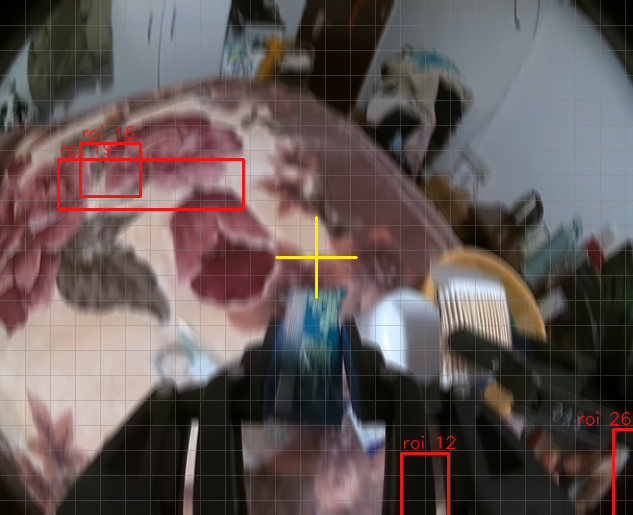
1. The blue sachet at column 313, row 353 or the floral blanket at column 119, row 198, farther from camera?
The floral blanket is more distant.
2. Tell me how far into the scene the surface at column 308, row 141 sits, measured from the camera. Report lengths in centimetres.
Maybe 61.2 centimeters.
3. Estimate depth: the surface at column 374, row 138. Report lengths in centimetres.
149.6 centimeters from the camera.
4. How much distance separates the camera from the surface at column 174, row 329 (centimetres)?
28.0 centimeters, roughly.
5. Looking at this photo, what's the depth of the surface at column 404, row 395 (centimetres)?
Close to 6.5 centimeters.
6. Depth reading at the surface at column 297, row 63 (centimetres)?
That's 117.7 centimeters.
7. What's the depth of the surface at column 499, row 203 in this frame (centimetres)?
It's about 118.0 centimeters away.
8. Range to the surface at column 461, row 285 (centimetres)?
The depth is 14.9 centimeters.
